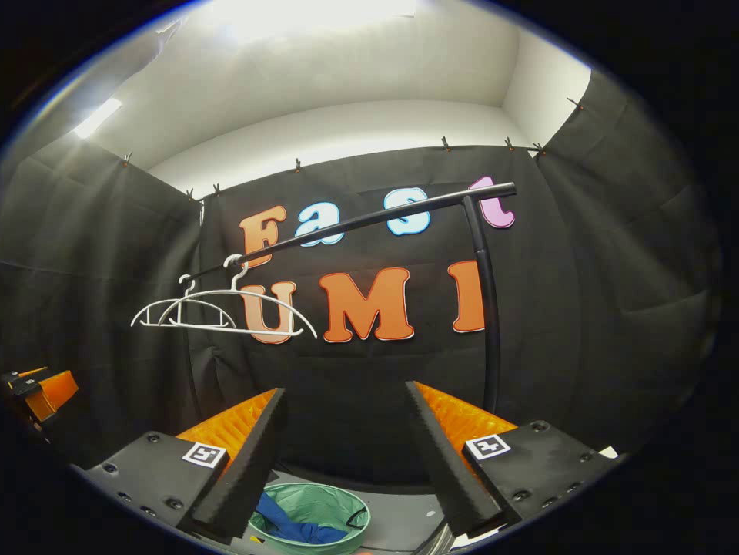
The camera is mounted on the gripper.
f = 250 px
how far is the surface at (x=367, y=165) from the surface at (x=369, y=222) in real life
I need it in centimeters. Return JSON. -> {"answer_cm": 91.4}
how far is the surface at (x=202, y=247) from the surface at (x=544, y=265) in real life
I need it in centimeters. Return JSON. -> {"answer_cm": 177.7}
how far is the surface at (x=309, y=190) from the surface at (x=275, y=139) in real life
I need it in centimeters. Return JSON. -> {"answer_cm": 112.0}
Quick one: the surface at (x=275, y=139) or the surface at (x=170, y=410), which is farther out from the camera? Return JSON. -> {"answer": "surface at (x=275, y=139)"}
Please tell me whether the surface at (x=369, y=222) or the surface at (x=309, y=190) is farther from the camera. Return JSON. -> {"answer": "surface at (x=309, y=190)"}
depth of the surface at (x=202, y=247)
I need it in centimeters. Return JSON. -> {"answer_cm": 119.8}
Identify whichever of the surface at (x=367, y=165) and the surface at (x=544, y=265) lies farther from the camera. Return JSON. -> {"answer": "surface at (x=367, y=165)"}
